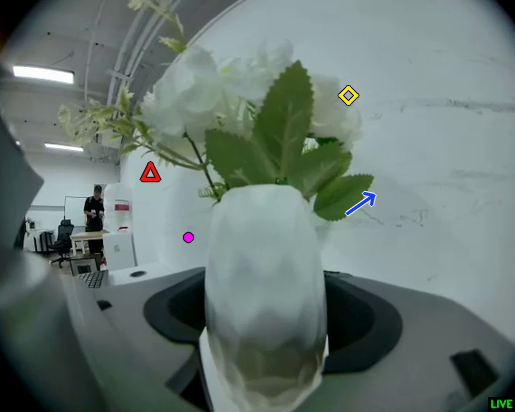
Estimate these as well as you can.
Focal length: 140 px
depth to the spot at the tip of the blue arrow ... 0.125m
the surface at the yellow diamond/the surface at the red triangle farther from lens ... The surface at the red triangle
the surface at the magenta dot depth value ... 0.355m
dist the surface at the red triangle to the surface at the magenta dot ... 0.604m
